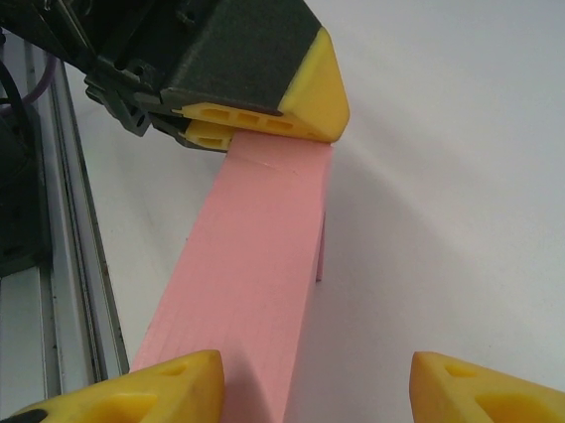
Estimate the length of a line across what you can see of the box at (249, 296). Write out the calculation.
Real size ≈ 4.2 cm
Edges: (171, 280), (306, 309)
Apparent size = √((306 - 171)² + (309 - 280)²) = 138 px
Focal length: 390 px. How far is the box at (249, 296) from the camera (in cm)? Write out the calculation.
Distance = focal length · real size / apparent size = 390 · 4.2 / 138 = 11.9 cm
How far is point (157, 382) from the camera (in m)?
0.073
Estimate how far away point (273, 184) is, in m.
0.139
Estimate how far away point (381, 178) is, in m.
0.287
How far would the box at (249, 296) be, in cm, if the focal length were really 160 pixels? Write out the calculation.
Distance = focal length · real size / apparent size = 160 · 4.2 / 138 = 4.9 cm
